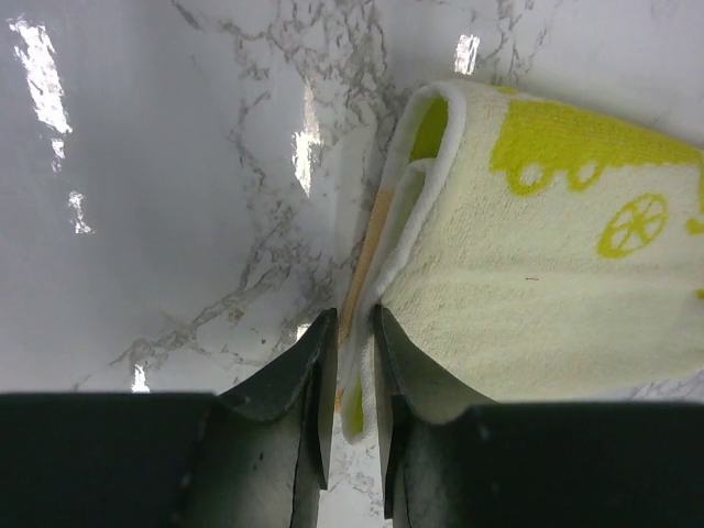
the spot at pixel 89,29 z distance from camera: 87 millimeters
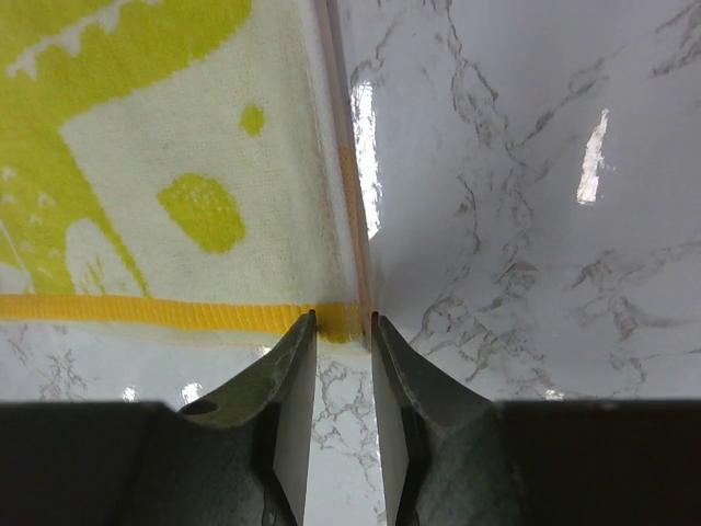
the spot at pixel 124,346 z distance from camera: 226 millimeters
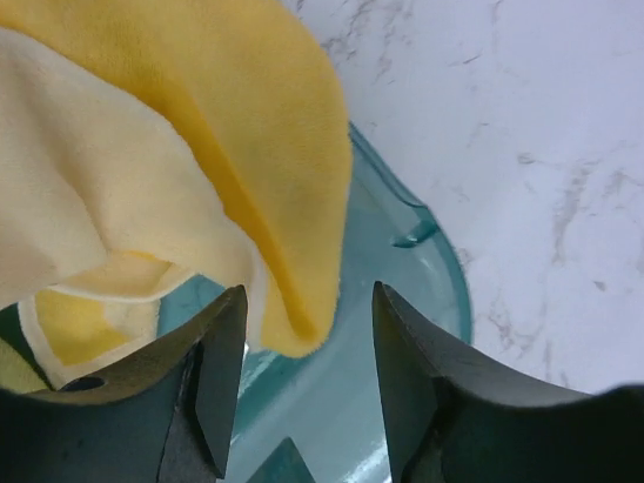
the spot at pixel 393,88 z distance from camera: 263 millimeters
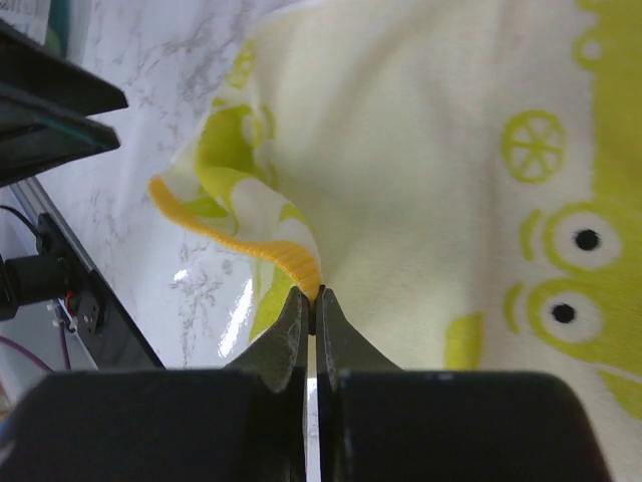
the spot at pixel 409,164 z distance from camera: 215 millimeters
